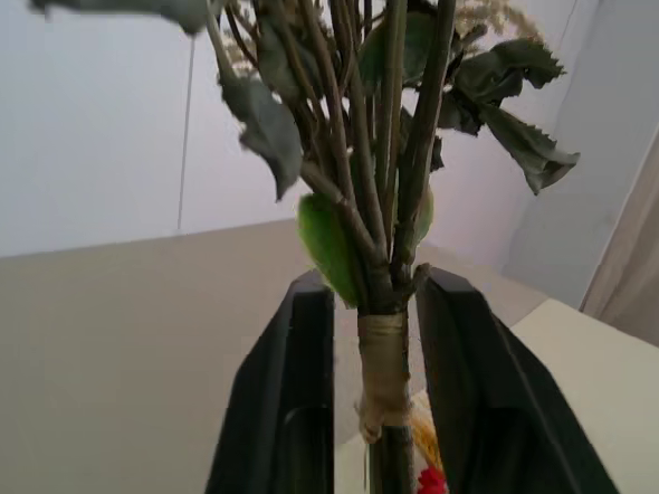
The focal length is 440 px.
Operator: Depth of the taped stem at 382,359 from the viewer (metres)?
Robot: around 0.099 m
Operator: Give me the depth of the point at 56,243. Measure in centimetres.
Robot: around 50.2 cm
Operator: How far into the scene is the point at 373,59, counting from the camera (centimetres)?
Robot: around 8.8 cm
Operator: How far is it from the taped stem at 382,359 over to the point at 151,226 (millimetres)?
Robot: around 557 mm
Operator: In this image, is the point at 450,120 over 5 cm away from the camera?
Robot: yes
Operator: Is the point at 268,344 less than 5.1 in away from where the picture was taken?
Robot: yes
